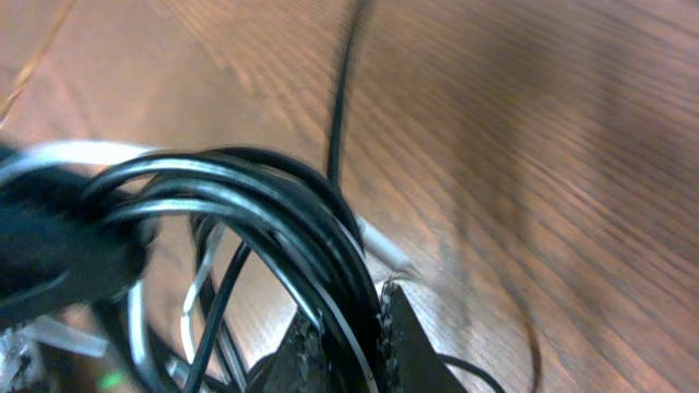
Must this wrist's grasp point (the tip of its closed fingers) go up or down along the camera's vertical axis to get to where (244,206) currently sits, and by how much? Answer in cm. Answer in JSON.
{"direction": "up", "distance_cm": 3.2}

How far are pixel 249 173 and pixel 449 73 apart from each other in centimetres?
23.1

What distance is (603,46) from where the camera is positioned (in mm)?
226

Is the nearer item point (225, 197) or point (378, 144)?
point (225, 197)

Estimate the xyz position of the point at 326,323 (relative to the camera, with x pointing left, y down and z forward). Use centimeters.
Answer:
(0.4, 2.7, 7.3)

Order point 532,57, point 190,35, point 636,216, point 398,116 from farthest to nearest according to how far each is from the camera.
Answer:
1. point 190,35
2. point 398,116
3. point 532,57
4. point 636,216

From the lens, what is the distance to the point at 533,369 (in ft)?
0.687

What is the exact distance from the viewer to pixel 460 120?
26.0 centimetres

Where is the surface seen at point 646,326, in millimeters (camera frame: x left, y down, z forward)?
(-163, 72, 190)

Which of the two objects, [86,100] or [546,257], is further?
[86,100]

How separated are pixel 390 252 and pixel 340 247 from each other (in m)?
0.185

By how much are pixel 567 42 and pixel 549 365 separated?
0.681ft

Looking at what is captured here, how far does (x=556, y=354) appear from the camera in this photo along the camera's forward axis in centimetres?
20.6

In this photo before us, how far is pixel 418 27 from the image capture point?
11.46 inches

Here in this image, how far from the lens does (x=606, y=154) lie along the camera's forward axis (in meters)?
0.214

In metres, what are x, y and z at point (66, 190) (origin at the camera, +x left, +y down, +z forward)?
(0.070, -0.001, 0.088)

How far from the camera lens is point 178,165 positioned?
0.275ft

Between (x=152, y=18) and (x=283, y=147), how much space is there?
0.331m

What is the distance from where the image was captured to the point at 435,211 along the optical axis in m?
0.255

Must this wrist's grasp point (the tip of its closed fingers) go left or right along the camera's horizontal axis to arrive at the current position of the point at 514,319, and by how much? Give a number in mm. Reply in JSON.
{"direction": "right", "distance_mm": 105}

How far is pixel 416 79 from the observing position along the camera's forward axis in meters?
0.283

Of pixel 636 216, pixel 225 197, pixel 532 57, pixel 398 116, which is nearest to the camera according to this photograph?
pixel 225 197

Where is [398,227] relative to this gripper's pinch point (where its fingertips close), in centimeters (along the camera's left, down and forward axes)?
(-3.9, -1.0, 17.1)

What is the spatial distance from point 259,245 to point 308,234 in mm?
12

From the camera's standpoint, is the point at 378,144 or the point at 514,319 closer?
the point at 514,319

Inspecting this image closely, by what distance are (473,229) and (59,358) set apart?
486 millimetres

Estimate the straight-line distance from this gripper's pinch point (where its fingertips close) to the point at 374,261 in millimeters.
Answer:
176
